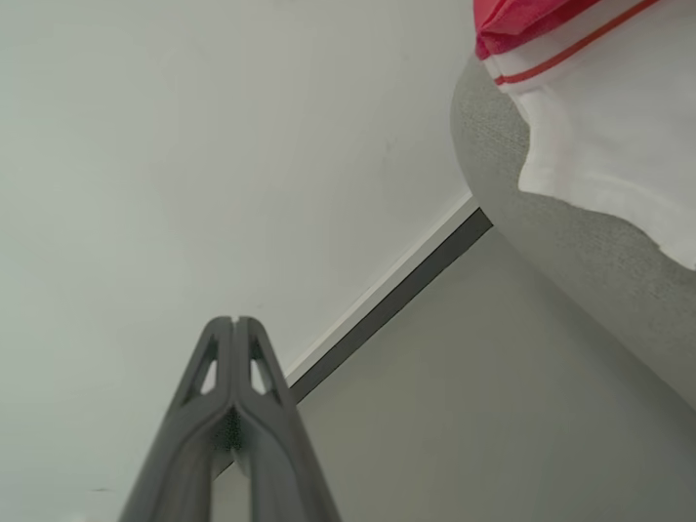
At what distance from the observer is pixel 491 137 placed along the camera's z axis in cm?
35.4

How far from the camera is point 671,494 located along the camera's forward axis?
1.453 feet

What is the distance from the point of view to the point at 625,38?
0.227 meters

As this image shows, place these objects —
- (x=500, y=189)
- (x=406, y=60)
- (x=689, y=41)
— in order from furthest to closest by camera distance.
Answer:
(x=406, y=60), (x=500, y=189), (x=689, y=41)

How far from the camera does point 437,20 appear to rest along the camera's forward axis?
0.598m

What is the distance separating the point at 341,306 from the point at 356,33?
38.1 cm

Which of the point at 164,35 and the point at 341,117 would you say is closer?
the point at 164,35

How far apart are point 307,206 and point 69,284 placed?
361 mm

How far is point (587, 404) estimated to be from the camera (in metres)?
0.535

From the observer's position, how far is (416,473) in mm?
619

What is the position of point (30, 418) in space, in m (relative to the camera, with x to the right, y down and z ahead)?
(-0.551, 0.274, 0.722)

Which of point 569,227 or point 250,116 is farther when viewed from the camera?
point 250,116

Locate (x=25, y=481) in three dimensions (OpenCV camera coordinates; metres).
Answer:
(-0.624, 0.433, 0.792)

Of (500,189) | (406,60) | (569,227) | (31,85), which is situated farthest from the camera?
(406,60)

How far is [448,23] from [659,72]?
425 millimetres

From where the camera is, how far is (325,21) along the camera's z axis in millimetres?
563

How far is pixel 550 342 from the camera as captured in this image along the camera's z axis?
0.602 m

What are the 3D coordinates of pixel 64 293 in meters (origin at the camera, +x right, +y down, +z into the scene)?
(-0.412, 0.044, 0.630)

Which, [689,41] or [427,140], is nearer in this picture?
[689,41]

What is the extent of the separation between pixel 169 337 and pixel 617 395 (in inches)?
22.64

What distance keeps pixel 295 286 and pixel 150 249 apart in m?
0.222

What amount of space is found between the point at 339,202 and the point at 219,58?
241 millimetres

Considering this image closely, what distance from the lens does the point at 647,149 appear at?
0.239 metres
